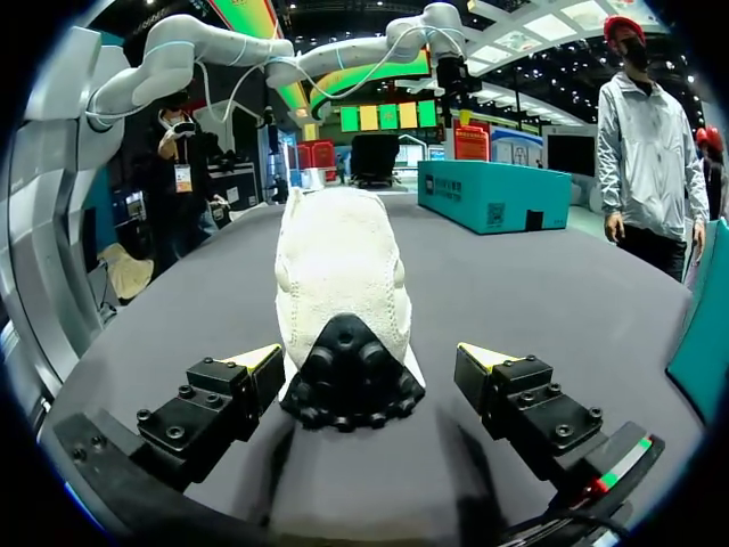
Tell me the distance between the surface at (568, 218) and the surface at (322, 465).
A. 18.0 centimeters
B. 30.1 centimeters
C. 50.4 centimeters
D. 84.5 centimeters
D. 84.5 centimeters
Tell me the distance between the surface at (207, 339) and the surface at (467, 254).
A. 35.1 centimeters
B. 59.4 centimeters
A. 35.1 centimeters
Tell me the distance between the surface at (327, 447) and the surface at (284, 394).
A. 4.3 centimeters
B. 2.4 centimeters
A. 4.3 centimeters
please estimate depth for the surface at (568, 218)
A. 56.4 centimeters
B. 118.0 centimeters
A. 56.4 centimeters
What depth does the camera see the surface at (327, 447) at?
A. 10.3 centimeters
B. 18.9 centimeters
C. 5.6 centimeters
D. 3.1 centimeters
A. 10.3 centimeters
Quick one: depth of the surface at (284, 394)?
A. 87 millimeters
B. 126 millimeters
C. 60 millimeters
B. 126 millimeters
